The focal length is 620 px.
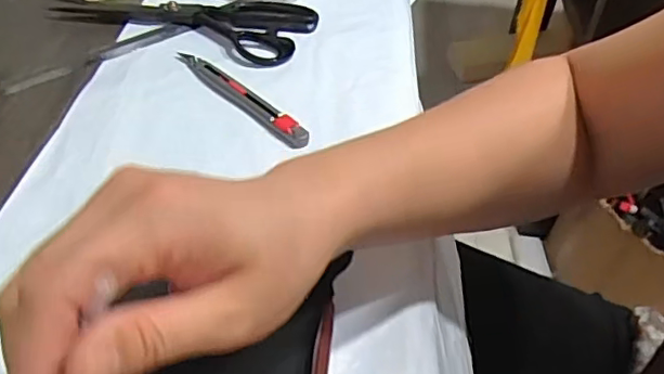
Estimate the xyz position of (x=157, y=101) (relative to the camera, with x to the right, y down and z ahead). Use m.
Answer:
(-0.136, -0.067, 0.473)

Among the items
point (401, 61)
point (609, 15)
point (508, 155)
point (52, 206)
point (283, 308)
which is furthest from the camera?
point (609, 15)

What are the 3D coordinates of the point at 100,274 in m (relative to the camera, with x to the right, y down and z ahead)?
(-0.067, 0.025, 0.174)

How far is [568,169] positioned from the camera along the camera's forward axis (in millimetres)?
351

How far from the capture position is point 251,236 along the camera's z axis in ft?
0.673

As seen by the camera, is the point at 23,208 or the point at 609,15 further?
the point at 609,15

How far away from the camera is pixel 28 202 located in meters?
0.382

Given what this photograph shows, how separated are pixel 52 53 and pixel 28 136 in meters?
0.133

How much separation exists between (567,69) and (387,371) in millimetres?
198

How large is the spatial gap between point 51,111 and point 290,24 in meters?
0.230

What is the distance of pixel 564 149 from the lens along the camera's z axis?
0.346 m

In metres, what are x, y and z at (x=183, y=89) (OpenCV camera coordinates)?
(-0.121, -0.080, 0.495)

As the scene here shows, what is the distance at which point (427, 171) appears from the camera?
0.295 meters

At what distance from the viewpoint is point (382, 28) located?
59.4cm

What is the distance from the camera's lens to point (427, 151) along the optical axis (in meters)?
0.305

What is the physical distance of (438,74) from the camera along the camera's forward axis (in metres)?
2.086

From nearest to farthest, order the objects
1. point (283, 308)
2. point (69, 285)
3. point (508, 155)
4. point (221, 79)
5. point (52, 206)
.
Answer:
point (69, 285), point (283, 308), point (508, 155), point (52, 206), point (221, 79)

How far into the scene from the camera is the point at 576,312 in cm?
52.3

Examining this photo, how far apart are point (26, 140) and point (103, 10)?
0.190 metres

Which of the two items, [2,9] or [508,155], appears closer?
[508,155]

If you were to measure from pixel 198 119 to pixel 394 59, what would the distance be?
0.661 feet

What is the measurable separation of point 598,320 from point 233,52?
376mm

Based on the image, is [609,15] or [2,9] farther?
[609,15]
